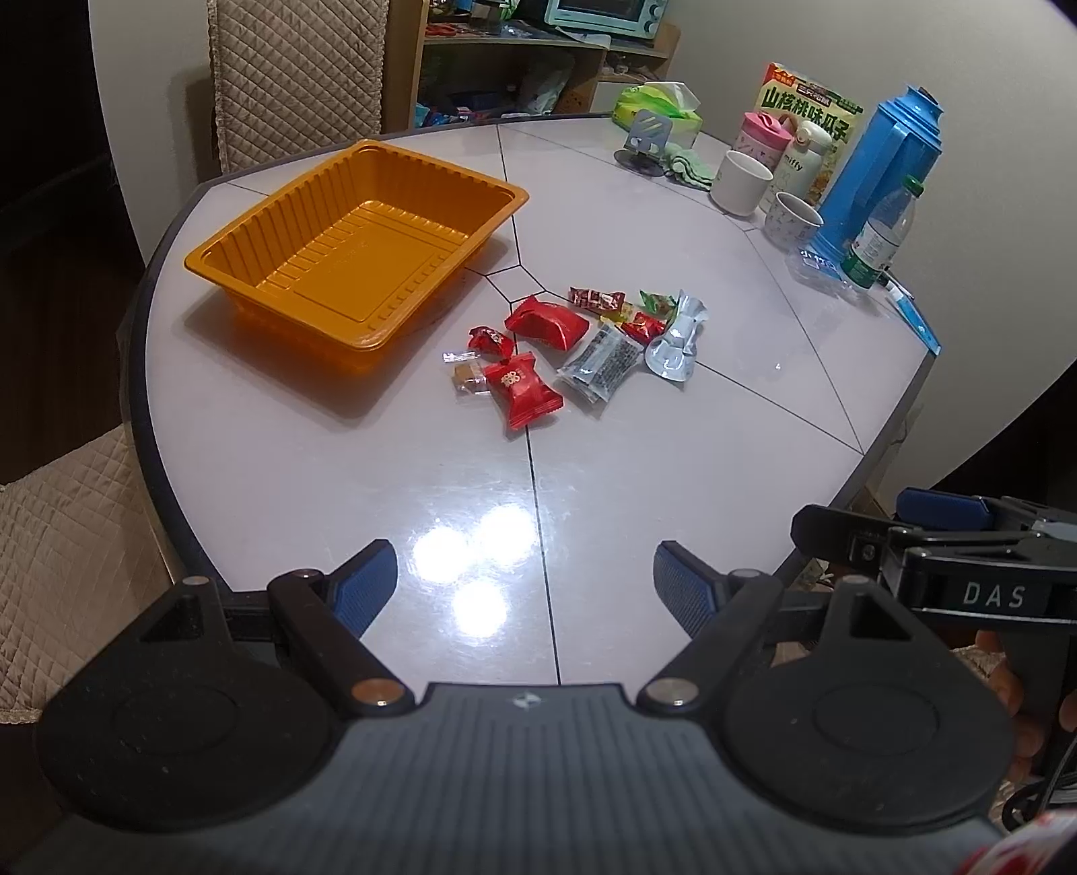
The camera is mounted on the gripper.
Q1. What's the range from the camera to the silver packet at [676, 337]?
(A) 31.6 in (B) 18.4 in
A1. (B) 18.4 in

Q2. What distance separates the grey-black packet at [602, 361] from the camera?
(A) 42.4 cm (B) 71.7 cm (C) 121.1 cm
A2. (A) 42.4 cm

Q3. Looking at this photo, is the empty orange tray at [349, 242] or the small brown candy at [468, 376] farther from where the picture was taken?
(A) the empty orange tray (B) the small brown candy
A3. (A) the empty orange tray

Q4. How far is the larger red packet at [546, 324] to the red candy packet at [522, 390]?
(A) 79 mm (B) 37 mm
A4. (A) 79 mm

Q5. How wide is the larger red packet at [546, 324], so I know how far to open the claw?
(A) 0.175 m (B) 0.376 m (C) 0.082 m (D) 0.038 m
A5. (D) 0.038 m

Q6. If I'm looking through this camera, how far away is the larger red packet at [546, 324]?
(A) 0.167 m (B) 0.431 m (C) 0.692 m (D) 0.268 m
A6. (B) 0.431 m

